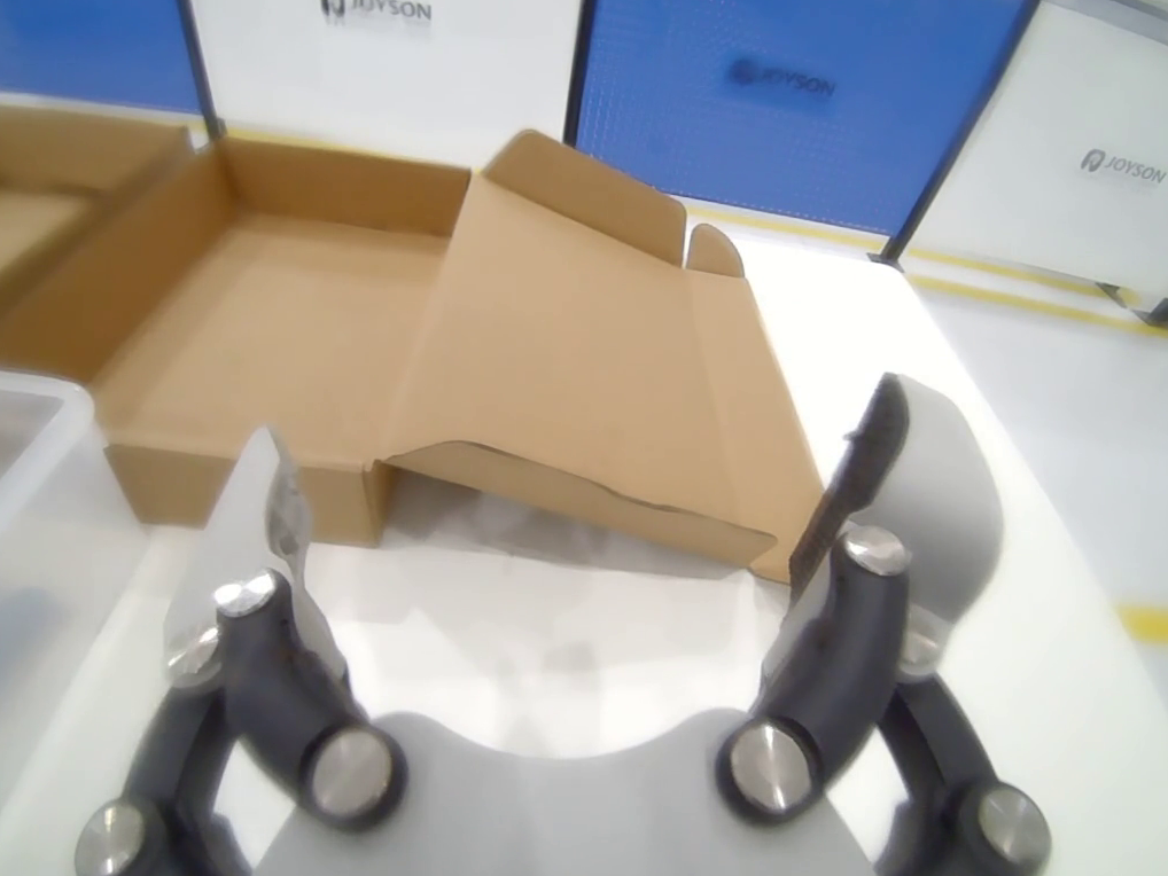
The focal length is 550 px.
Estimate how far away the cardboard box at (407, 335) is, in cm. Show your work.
True size ≈ 49.2 cm
Opposite edges: (23, 303), (777, 366)
Size in pixels = √((777 − 23)² + (366 − 303)²) = 757 px
Distance = focal length × true size / size in pixels = 550 × 49.2 / 757 = 35.7 cm
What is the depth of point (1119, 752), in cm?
26.4
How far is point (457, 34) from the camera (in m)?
2.001
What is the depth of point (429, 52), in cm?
204.4
